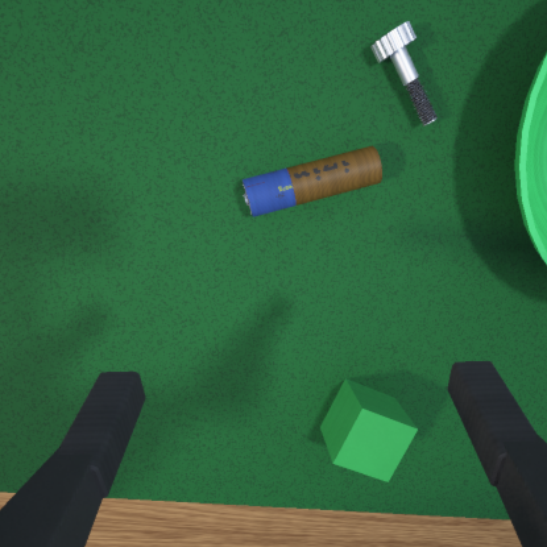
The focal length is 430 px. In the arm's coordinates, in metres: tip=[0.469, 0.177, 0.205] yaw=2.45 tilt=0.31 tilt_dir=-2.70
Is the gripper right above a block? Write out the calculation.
Block: pixel (367, 431)
Where the gripper would land: (262, 276)
Offset right in the picture ≈ 0.047 m
Offset up in the picture ≈ -0.077 m
Picture right, in the arm's axes = (cos(yaw), sin(yaw)) = (cos(2.45), sin(2.45)) = (-0.770, 0.638)
Picture up, in the arm's axes = (-sin(yaw), cos(yaw)) = (-0.638, -0.770)
Move = offset right * picture right + offset up * picture up = 0.047 * (-0.770, 0.638) + (-0.077) * (-0.638, -0.770) = (0.013, 0.089) m
New position = tip + move = (0.469, 0.177) + (0.013, 0.089) = (0.482, 0.266) m
Distance to move = sqrt(0.013^2 + 0.089^2) = 0.090 m
Lined up (within 0.02 m)? 0.090 >= 0.02, so no
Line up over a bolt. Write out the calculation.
Bolt: pixel (405, 67)
Where the gripper would land: (262, 276)
Offset right in the picture ≈ 0.069 m
Offset up in the picture ≈ 0.097 m
Picture right, in the arm's axes = (cos(yaw), sin(yaw)) = (cos(2.45), sin(2.45)) = (-0.770, 0.638)
Picture up, in the arm's axes = (-sin(yaw), cos(yaw)) = (-0.638, -0.770)
Move = offset right * picture right + offset up * picture up = 0.069 * (-0.770, 0.638) + 0.097 * (-0.638, -0.770) = (-0.115, -0.031) m
New position = tip + move = (0.469, 0.177) + (-0.115, -0.031) = (0.354, 0.146) m
Distance to move = sqrt((-0.115)^2 + (-0.031)^2) = 0.119 m
Lined up before moving (within 0.02 m)? 0.119 >= 0.02, so no
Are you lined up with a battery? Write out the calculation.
Battery: pixel (313, 181)
Where the gripper would land: (262, 276)
Offset right in the picture ≈ 0.024 m
Offset up in the picture ≈ 0.047 m
Picture right, in the arm's axes = (cos(yaw), sin(yaw)) = (cos(2.45), sin(2.45)) = (-0.770, 0.638)
Picture up, in the arm's axes = (-sin(yaw), cos(yaw)) = (-0.638, -0.770)
Move = offset right * picture right + offset up * picture up = 0.024 * (-0.770, 0.638) + 0.047 * (-0.638, -0.770) = (-0.048, -0.021) m
New position = tip + move = (0.469, 0.177) + (-0.048, -0.021) = (0.421, 0.156) m
Distance to move = sqrt((-0.048)^2 + (-0.021)^2) = 0.052 m
Lined up (within 0.02 m)? 0.052 >= 0.02, so no
